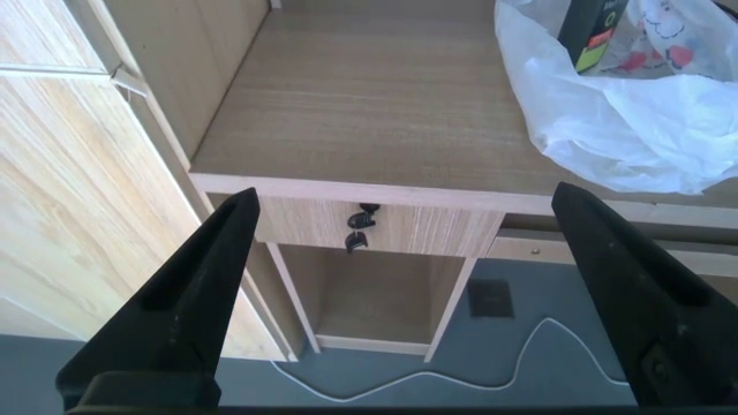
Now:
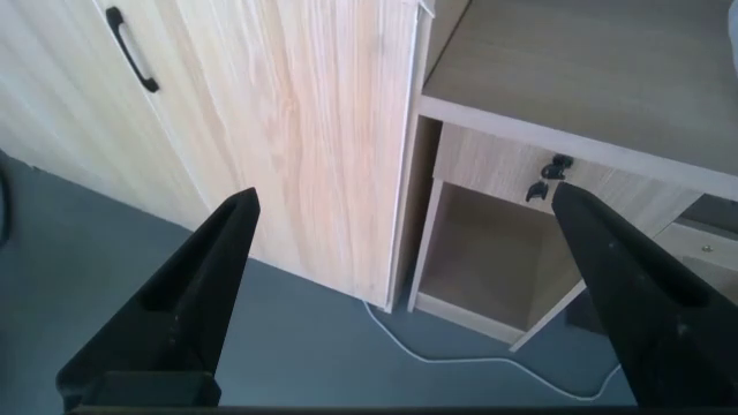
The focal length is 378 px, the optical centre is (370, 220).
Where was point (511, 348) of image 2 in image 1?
[425, 359]
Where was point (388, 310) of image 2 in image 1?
[292, 360]
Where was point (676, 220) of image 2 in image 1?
[498, 235]
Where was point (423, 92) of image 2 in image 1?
[192, 170]
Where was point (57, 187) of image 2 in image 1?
out of view
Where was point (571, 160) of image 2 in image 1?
[376, 206]
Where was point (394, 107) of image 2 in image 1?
[167, 190]
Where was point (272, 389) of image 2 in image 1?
out of view
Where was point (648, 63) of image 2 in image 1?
[441, 78]
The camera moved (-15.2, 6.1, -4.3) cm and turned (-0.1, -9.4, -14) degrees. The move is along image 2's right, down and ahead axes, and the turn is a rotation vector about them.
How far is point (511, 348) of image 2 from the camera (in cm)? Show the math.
Match in image 1: (425, 359)
Lens distortion: small
With the camera's turn undone = (425, 359) rotated by (0.1, 9.4, 14) degrees = (453, 380)
Parallax in x = 453 - 511 = -58 px
Pixels from centre = 453 - 370 = 83 px
Depth = (focal length * move right - pixels from centre * move ahead) / parallax = (378 * (-15.2) - 83 * (-4.3)) / (-58) = (-5745.6 - (-356.9)) / (-58) = -5388.7 / (-58) = 92.9 cm
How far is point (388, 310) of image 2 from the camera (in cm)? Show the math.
Match in image 1: (292, 360)
Lens distortion: small
With the camera's turn undone = (292, 360) rotated by (0.1, 9.4, 14) degrees = (324, 341)
Parallax in x = 324 - 388 = -64 px
Pixels from centre = 324 - 370 = -46 px
Depth = (focal length * move right - pixels from centre * move ahead) / parallax = (378 * (-15.2) - (-46) * (-4.3)) / (-64) = (-5745.6 - 197.8) / (-64) = -5943.4 / (-64) = 92.9 cm
